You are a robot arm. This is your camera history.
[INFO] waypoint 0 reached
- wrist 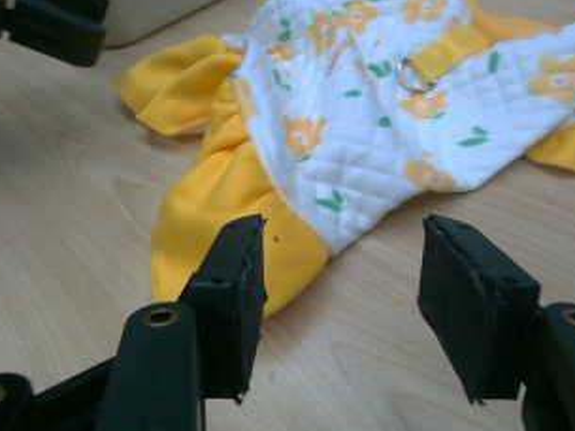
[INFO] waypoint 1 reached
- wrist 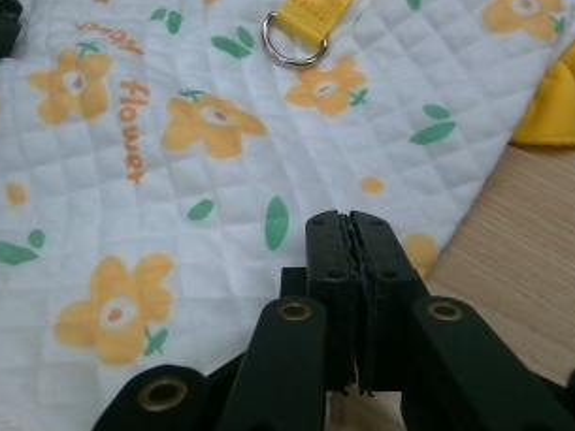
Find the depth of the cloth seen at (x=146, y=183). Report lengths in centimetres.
Approximately 12.0 centimetres.
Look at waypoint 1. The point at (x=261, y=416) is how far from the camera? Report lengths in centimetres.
Approximately 4.9 centimetres.
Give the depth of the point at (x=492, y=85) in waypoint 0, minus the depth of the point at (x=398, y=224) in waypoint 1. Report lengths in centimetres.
10.7 centimetres.
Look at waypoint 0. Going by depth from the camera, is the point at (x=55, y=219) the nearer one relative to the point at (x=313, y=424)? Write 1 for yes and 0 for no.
0
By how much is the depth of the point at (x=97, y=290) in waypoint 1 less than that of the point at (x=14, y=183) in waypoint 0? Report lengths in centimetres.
13.9 centimetres.
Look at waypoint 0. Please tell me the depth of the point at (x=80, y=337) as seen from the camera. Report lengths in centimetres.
Approximately 17.5 centimetres.
